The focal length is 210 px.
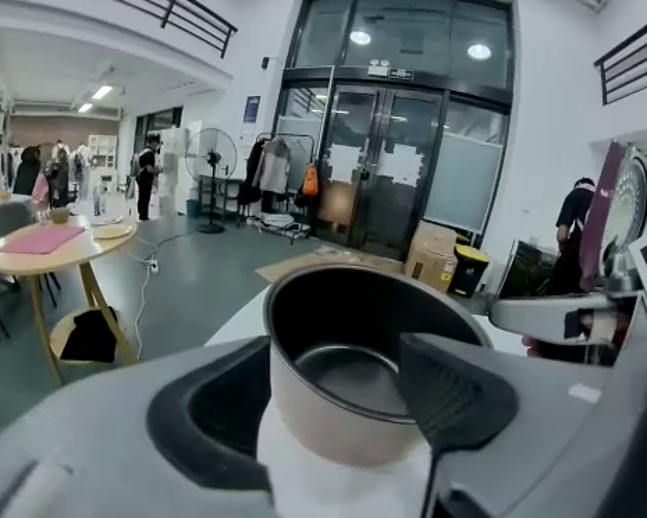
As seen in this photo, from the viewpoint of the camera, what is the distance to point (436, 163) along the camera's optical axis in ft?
7.775

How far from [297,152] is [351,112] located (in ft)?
3.282

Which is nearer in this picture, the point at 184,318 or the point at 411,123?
the point at 184,318

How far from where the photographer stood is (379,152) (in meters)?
2.604

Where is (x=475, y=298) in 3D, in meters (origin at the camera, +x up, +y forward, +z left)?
(-0.522, 2.190, -1.820)

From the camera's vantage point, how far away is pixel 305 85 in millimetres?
2679

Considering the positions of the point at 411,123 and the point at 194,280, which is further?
the point at 411,123

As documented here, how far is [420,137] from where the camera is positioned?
2.336 metres

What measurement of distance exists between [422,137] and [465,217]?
1251mm

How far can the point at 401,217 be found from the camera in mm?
2791

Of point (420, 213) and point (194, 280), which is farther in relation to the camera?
point (420, 213)

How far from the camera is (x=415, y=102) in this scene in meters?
2.203

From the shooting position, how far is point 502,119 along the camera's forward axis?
1.832 m

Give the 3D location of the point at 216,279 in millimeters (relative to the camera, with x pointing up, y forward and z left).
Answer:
(-191, 1771, 948)

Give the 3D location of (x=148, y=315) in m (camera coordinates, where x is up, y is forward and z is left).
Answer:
(-0.403, 1.183, 1.171)

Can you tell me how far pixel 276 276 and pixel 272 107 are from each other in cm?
271.6

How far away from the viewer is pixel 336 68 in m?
2.344

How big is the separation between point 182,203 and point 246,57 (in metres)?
2.801

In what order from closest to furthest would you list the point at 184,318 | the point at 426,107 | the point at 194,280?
the point at 184,318 < the point at 194,280 < the point at 426,107

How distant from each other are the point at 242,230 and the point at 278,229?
0.554 meters

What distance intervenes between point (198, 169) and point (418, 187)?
347.8 cm

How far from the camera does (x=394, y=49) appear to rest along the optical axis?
2.049 metres

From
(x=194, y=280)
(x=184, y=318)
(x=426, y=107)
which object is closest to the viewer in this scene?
(x=184, y=318)
